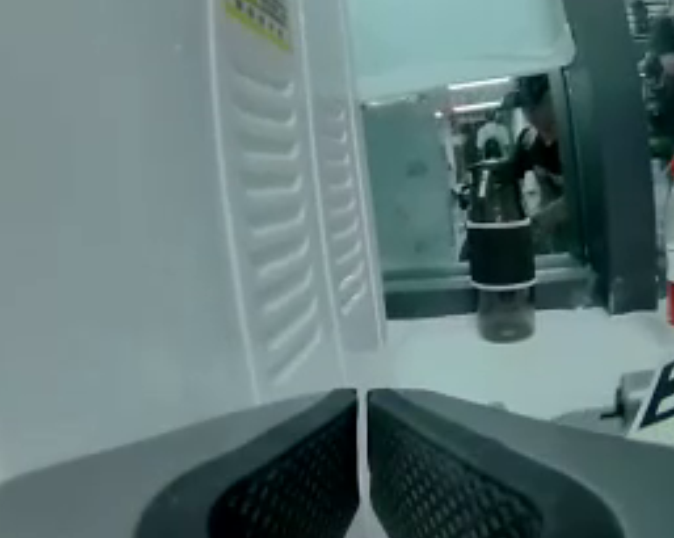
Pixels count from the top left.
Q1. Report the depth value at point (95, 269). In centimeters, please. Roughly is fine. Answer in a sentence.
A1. The distance between the lens and point (95, 269) is 9 cm.

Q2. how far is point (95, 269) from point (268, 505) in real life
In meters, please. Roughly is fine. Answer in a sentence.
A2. The direct distance between point (268, 505) and point (95, 269) works out to 0.07 m.

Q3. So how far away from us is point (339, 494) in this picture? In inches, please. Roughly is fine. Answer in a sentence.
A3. Point (339, 494) appears at a camera distance of 4 in.

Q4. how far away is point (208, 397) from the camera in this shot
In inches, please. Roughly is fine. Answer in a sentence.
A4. The camera sees point (208, 397) at a depth of 5 in.

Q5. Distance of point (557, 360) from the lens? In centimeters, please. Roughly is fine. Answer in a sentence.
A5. Seen from the camera, point (557, 360) lies at a depth of 46 cm.

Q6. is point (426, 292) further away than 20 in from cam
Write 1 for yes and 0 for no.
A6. 1

